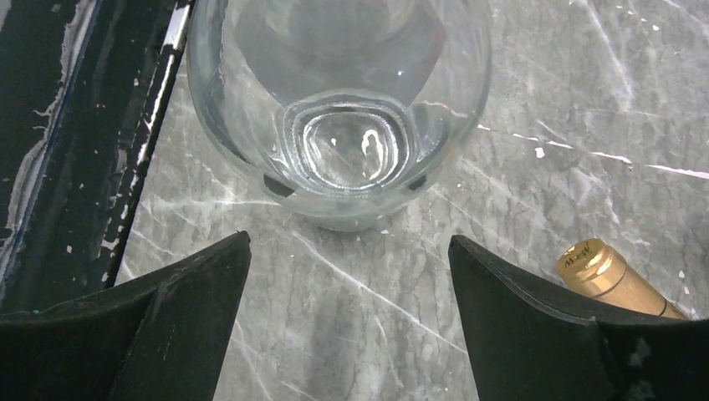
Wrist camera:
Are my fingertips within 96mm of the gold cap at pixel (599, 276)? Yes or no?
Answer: No.
